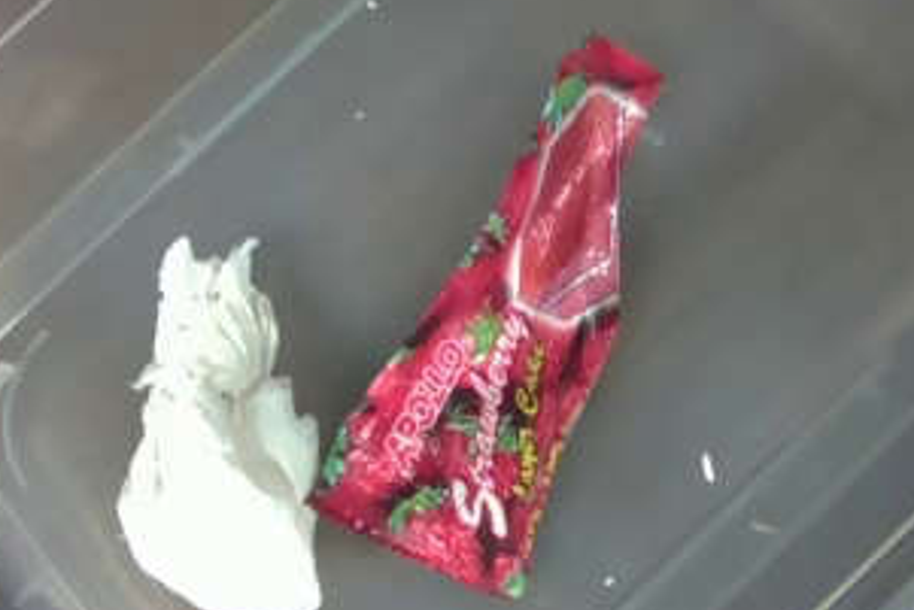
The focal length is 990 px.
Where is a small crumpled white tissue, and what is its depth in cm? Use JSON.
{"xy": [217, 456], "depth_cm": 22.8}
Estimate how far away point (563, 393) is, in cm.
24.9
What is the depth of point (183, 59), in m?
0.259
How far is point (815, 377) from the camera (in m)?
0.251
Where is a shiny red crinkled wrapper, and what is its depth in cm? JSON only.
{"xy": [511, 374], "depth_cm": 24.6}
